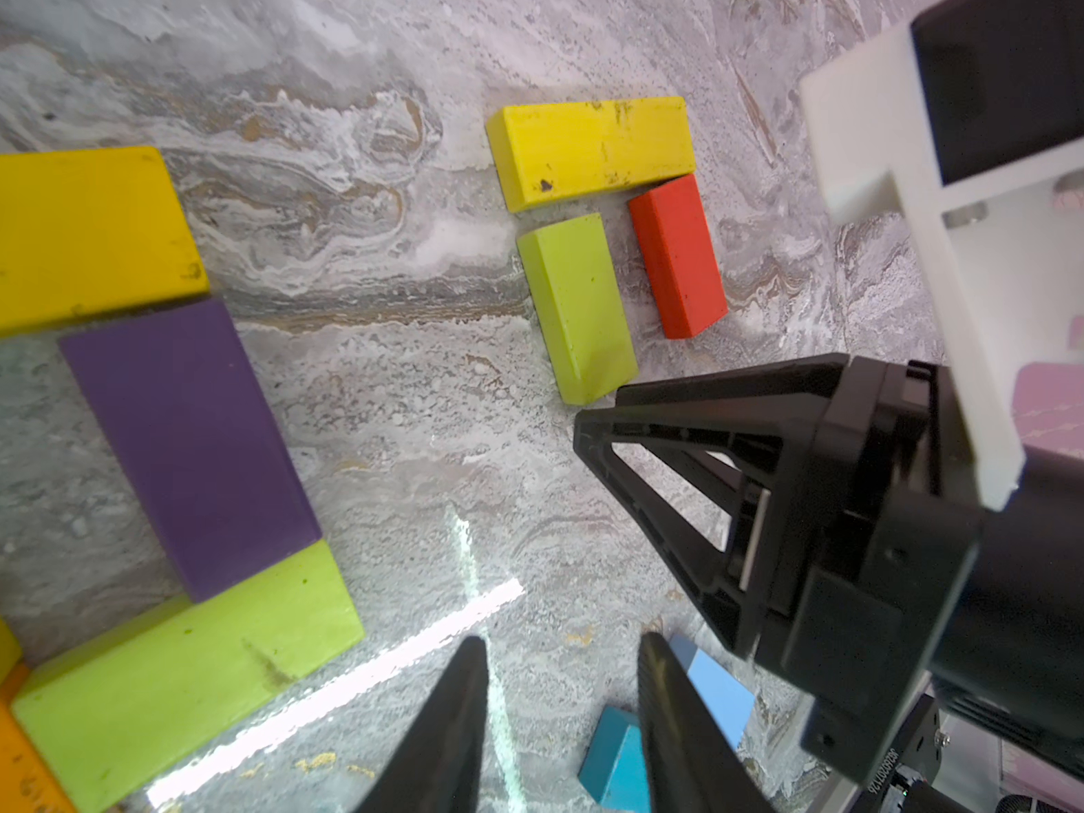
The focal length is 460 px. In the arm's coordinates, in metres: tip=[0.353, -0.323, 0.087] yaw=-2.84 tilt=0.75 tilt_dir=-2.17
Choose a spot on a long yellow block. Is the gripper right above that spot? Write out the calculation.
Long yellow block: at (48, 237)
Where the gripper would land: (436, 551)
Gap right in the picture: about -0.083 m
Gap up in the picture: about 0.079 m
Picture right, in the arm's axes = (cos(yaw), sin(yaw)) = (cos(-2.84), sin(-2.84)) = (-0.955, -0.297)
Picture up, in the arm's axes = (-sin(yaw), cos(yaw)) = (0.297, -0.955)
Move = gap right * picture right + gap up * picture up = -0.083 * (-0.955, -0.297) + 0.079 * (0.297, -0.955) = (0.103, -0.051) m
Target = tip + move = (0.353, -0.323) + (0.103, -0.051) = (0.456, -0.374) m
Length of the move = sqrt(0.103^2 + (-0.051)^2) = 0.115 m
Lined up (within 0.02 m)? 0.115 >= 0.02, so no
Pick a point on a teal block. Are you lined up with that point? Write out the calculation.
Teal block: at (612, 774)
Where the gripper would land: (436, 551)
Gap right in the picture: about 0.065 m
Gap up in the picture: about -0.095 m
Picture right, in the arm's axes = (cos(yaw), sin(yaw)) = (cos(-2.84), sin(-2.84)) = (-0.955, -0.297)
Picture up, in the arm's axes = (-sin(yaw), cos(yaw)) = (0.297, -0.955)
Move = gap right * picture right + gap up * picture up = 0.065 * (-0.955, -0.297) + (-0.095) * (0.297, -0.955) = (-0.090, 0.071) m
Target = tip + move = (0.353, -0.323) + (-0.090, 0.071) = (0.263, -0.252) m
Length of the move = sqrt((-0.090)^2 + 0.071^2) = 0.115 m
Lined up (within 0.02 m)? 0.115 >= 0.02, so no
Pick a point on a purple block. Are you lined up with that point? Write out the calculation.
Purple block: at (167, 381)
Where the gripper would land: (436, 551)
Gap right in the picture: about -0.065 m
Gap up in the picture: about 0.053 m
Picture right, in the arm's axes = (cos(yaw), sin(yaw)) = (cos(-2.84), sin(-2.84)) = (-0.955, -0.297)
Picture up, in the arm's axes = (-sin(yaw), cos(yaw)) = (0.297, -0.955)
Move = gap right * picture right + gap up * picture up = -0.065 * (-0.955, -0.297) + 0.053 * (0.297, -0.955) = (0.078, -0.031) m
Target = tip + move = (0.353, -0.323) + (0.078, -0.031) = (0.431, -0.354) m
Length of the move = sqrt(0.078^2 + (-0.031)^2) = 0.084 m
Lined up (within 0.02 m)? 0.084 >= 0.02, so no
